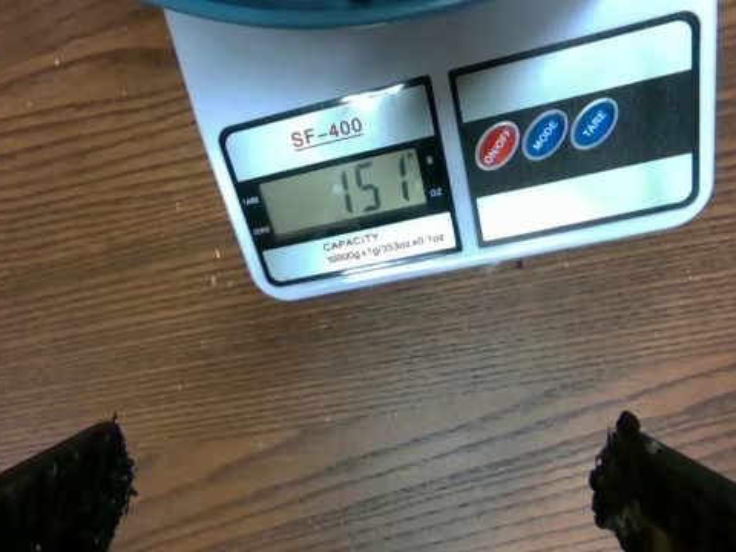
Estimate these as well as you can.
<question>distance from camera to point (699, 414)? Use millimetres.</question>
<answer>About 187 millimetres.</answer>
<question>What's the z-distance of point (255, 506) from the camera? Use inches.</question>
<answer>About 8.8 inches.</answer>
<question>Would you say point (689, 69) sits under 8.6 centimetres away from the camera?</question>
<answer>No.</answer>
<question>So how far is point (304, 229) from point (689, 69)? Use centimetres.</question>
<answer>About 12.4 centimetres.</answer>
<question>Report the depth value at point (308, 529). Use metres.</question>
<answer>About 0.224 metres.</answer>
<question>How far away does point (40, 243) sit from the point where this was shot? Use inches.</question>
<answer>About 7.8 inches.</answer>
